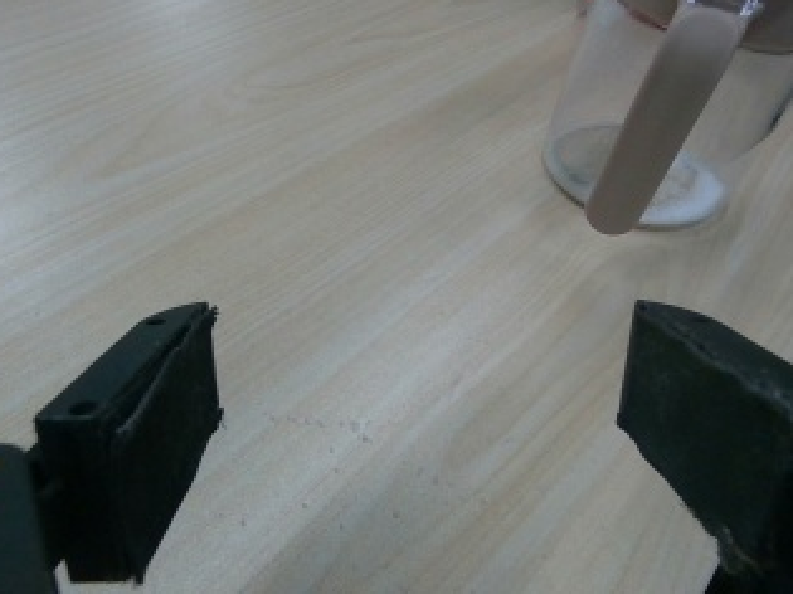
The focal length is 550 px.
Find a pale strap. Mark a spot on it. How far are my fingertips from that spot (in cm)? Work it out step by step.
Where the fingertips would meet: pixel (424, 328), depth ~ 11.4 cm
Pale strap: pixel (660, 114), depth ~ 15.5 cm
Ahead = object depth - fingertip depth = 15.5 - 11.4 = 4.1 cm
Right of the fingertips ~ 7.1 cm
Down from the fingertips ~ -5.8 cm
Straight-line distance = sqrt(ahead**2 + right**2 + down**2) = sqrt(4.1**2 + 7.1**2 + (-5.8)**2) = 10.0 cm
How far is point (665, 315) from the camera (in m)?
0.09
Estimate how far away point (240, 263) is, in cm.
19.6
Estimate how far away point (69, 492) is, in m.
0.07
